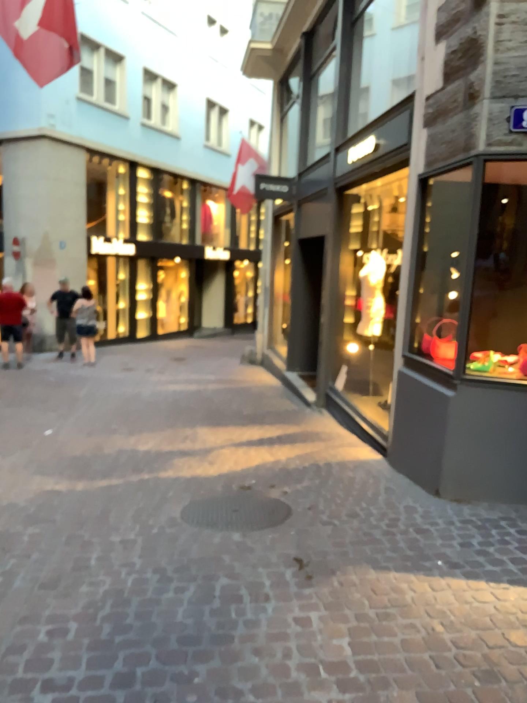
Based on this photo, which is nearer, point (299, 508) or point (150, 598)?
point (150, 598)

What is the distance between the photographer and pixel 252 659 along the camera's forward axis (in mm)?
2146

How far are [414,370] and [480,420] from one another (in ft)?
2.36

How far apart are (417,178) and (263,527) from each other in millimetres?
2851

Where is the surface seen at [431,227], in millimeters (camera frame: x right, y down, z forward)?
(1363, -937, 4805)

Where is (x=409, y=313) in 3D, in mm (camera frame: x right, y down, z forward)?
(1218, -255, 4938)

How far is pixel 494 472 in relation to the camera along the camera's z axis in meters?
3.87

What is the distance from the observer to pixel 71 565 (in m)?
2.88

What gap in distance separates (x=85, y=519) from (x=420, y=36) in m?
4.14

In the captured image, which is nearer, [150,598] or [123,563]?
[150,598]

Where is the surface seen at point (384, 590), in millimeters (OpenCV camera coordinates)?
(549, 1110, 2674)

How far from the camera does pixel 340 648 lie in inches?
87.5

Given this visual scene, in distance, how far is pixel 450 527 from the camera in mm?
3426

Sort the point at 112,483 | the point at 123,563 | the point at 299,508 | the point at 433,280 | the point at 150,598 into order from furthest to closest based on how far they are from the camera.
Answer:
1. the point at 433,280
2. the point at 112,483
3. the point at 299,508
4. the point at 123,563
5. the point at 150,598

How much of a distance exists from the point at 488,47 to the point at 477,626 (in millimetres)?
3251

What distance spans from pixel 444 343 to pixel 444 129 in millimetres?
1570

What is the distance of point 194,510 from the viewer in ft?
12.1

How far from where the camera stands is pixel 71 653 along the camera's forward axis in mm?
2164

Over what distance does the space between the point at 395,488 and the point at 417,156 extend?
249cm

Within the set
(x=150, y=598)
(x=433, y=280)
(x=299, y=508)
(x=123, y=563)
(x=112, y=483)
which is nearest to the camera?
(x=150, y=598)

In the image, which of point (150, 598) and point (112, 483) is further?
point (112, 483)

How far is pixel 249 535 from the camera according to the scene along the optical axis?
3.31 m

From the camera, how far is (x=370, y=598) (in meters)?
2.60
